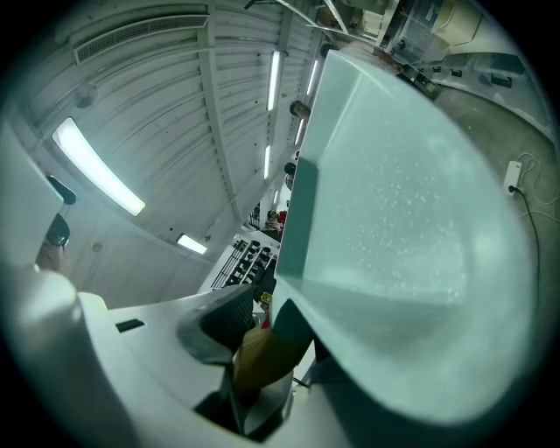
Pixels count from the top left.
**I need the actual distance from the surface at 176,138 to the surface at 179,219, not the on-screen one. In m, please. Return JSON.**
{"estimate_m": 1.43}

**I need the actual distance from the surface at 171,159 to the surface at 182,178, not the on-screen one. In m, please. Return JSON.**
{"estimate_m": 0.40}

**I need the actual distance from the surface at 229,239 to the surface at 223,194, not the on-screen one. In m, please. Return JSON.**
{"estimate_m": 1.78}

**how far away is the surface at 171,159 from the camera in this shot
In m, please. Return JSON.**
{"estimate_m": 1.47}

**Nearer to camera: the surface at 209,252, or the surface at 223,194? Return JSON.**
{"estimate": "surface at 223,194"}

**Who is nearer to the camera, the surface at 229,239 or the surface at 182,178? Return JSON.**
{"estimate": "surface at 182,178"}

**Given the surface at 179,219 and the surface at 176,138, return the one closer to the camera. Return JSON.**
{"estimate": "surface at 176,138"}

